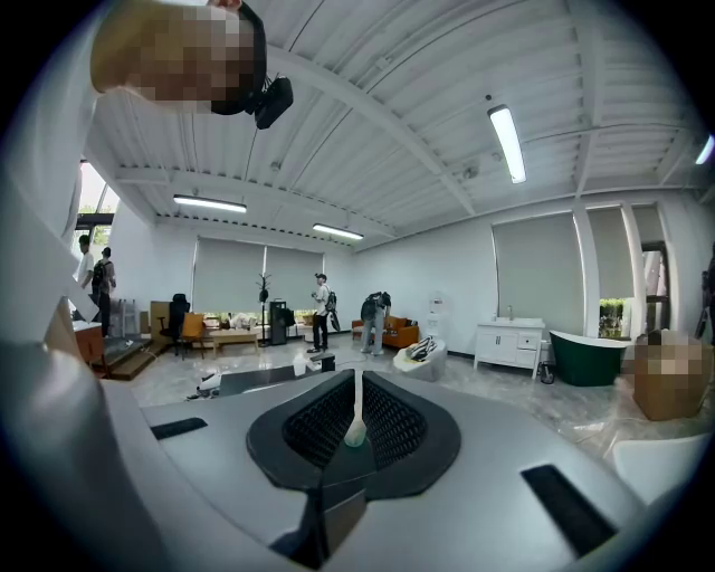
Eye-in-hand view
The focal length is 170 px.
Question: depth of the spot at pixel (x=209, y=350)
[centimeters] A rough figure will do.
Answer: 265 cm

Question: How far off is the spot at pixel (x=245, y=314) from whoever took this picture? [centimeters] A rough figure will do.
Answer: 362 cm

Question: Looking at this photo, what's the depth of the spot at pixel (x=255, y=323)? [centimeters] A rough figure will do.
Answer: 368 cm

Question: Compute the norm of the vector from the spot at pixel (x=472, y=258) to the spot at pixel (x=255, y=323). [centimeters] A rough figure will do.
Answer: 496 cm

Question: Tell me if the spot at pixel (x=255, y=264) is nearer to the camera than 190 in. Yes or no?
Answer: yes

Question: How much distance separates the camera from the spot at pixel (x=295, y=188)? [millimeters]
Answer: 2342 mm

